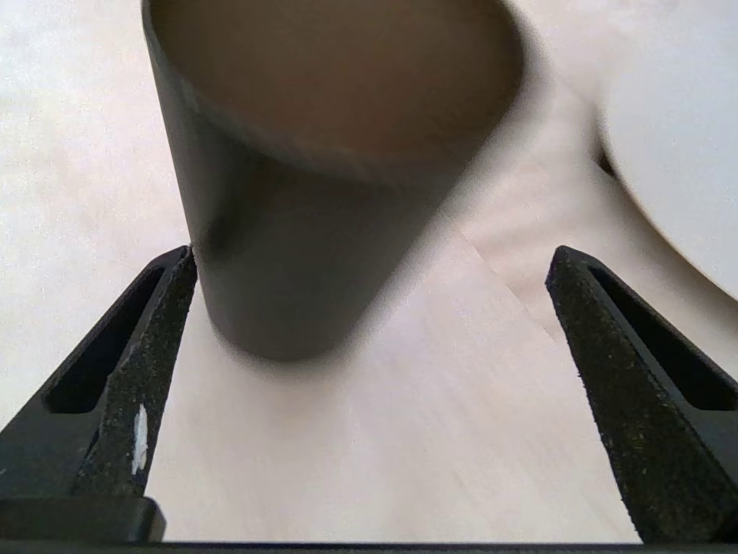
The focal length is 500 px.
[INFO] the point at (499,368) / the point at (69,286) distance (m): 0.17
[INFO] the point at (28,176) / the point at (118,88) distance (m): 0.07
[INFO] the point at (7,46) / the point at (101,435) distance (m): 0.26
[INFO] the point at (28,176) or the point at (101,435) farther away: point at (28,176)
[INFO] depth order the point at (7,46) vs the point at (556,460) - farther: point at (7,46)
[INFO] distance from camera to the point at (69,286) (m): 0.18
